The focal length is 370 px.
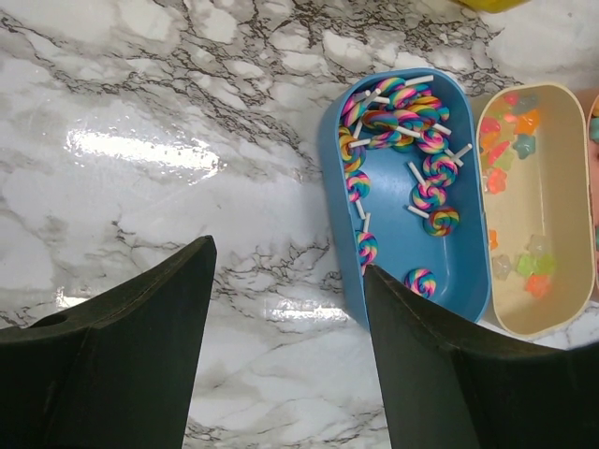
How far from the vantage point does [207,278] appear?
0.147 m

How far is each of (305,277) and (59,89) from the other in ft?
0.656

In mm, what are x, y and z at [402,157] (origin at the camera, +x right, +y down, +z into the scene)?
(77, -54, 278)

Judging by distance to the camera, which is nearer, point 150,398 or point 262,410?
point 150,398

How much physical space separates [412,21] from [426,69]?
69mm

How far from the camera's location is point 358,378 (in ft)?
0.971

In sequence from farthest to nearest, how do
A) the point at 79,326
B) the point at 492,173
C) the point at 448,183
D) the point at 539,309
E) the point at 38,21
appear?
the point at 539,309, the point at 492,173, the point at 448,183, the point at 38,21, the point at 79,326

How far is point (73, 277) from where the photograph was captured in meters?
0.232

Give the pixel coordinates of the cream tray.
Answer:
(552, 234)

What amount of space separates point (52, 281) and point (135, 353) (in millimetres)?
189

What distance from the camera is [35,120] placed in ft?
0.714

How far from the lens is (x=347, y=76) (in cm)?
26.7

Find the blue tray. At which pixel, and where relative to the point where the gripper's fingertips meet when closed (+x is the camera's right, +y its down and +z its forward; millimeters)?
(459, 271), offset (132, 15, 144)

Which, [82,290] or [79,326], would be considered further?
[82,290]

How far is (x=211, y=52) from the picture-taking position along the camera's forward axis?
240 mm

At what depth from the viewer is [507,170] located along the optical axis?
30.0 cm

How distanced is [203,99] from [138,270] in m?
0.122

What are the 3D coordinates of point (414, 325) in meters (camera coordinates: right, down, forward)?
(0.026, 0.023, 0.086)

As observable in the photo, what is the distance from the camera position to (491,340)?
7.4 centimetres
